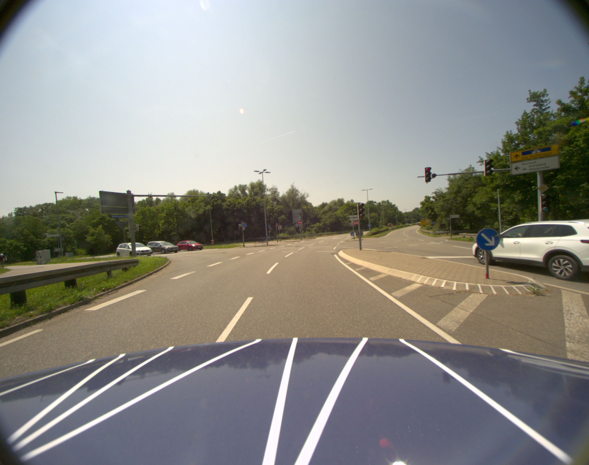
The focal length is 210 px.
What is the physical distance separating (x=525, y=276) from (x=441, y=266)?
2.24 meters

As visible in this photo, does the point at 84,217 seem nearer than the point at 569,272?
No

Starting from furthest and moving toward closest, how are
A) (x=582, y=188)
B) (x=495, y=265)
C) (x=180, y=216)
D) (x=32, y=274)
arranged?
(x=180, y=216)
(x=582, y=188)
(x=32, y=274)
(x=495, y=265)

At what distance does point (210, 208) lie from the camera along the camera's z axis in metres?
47.1

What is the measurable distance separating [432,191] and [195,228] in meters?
53.1

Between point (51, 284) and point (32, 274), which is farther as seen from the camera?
point (32, 274)

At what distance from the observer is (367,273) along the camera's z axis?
26.6 feet

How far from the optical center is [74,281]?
5.17 metres

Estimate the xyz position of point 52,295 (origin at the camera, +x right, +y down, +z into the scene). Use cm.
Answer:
(-651, 162, 555)

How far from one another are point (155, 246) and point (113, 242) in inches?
1773

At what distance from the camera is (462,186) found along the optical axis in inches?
1259

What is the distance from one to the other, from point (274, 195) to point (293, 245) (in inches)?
1670

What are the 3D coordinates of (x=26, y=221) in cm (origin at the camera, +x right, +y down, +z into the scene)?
(-9848, -482, 7570)

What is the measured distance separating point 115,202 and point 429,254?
74.4 feet

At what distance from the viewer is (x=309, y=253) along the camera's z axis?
15939 millimetres

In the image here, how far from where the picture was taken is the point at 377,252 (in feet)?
44.5

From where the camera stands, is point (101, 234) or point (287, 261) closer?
point (287, 261)

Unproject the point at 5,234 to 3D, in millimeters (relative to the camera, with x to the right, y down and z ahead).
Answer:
(-100835, -90, 71908)

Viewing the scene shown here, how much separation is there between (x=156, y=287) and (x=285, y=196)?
62.2m

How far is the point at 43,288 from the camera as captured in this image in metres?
4.37

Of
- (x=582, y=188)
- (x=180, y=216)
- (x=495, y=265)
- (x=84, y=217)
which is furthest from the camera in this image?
(x=84, y=217)

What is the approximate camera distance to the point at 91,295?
5.29 metres

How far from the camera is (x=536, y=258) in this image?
6.36 metres
